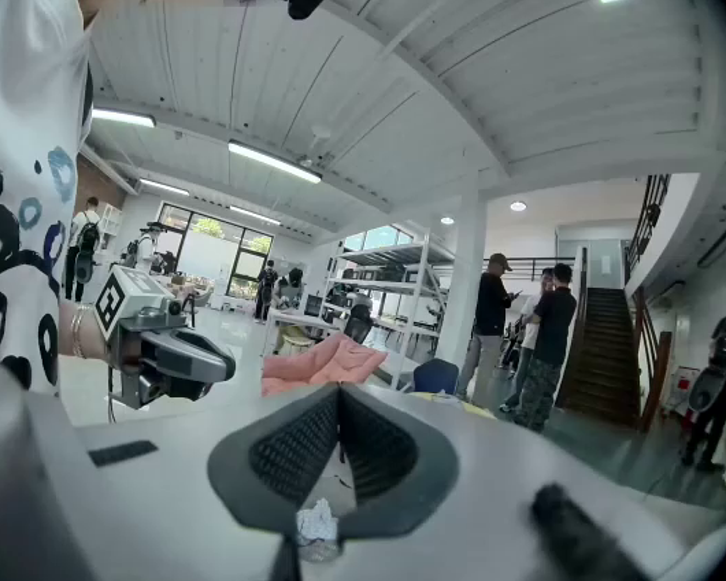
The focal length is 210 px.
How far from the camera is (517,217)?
657.9 cm

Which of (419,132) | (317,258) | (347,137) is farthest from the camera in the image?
(317,258)

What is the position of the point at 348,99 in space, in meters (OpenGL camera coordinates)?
(-0.091, 1.753, -1.460)

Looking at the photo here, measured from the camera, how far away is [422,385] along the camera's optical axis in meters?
1.839

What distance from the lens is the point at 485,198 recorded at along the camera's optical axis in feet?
7.012

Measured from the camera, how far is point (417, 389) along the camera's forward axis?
1.867m

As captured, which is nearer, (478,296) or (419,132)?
(419,132)

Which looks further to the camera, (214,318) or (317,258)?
(317,258)

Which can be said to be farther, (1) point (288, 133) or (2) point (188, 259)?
(2) point (188, 259)

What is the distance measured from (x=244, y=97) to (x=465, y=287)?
303.6 centimetres

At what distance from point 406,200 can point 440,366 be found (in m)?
2.490

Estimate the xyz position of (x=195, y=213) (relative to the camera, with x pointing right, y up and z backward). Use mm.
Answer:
(-4190, 1935, -3989)

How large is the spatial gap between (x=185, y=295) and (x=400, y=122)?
3.490 meters

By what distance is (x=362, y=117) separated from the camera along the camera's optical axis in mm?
1669

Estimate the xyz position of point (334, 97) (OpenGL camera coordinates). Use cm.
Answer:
(-21.8, 178.3, -145.5)

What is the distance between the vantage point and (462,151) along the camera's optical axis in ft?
6.093

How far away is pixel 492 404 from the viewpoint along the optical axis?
2.284 metres

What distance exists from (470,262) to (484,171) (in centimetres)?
111.0

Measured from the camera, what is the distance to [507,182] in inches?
70.66

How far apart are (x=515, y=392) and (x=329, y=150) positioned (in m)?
3.778

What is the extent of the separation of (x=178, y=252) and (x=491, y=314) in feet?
21.061

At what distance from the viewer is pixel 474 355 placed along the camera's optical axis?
2.139 metres

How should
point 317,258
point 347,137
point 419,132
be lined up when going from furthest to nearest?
point 317,258, point 347,137, point 419,132
